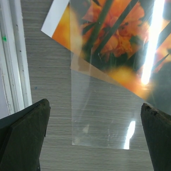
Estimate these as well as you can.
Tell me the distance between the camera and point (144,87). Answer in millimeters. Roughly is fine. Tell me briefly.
It's roughly 210 millimeters from the lens.
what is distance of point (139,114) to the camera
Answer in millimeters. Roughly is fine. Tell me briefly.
Its depth is about 230 millimeters.
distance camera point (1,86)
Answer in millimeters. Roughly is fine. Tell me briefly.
Looks like 250 millimeters.
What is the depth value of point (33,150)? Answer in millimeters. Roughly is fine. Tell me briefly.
That's 114 millimeters.
